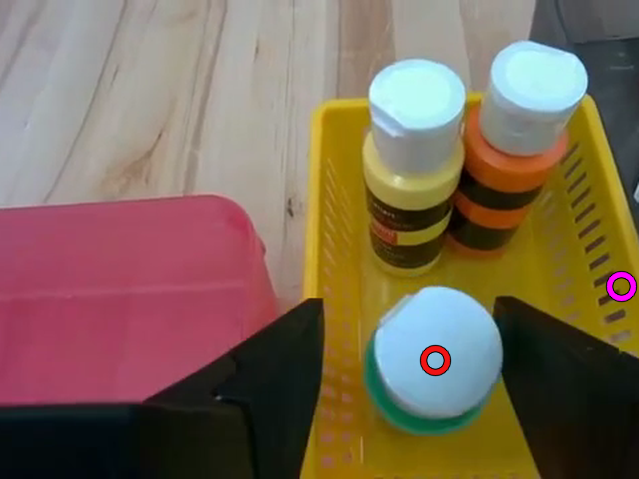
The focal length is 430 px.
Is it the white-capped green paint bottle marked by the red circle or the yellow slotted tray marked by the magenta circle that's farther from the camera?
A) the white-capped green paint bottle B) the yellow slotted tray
B)
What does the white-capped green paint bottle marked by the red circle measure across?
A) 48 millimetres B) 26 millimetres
B)
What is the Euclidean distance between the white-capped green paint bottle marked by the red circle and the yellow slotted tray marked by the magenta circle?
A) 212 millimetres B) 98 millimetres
B)
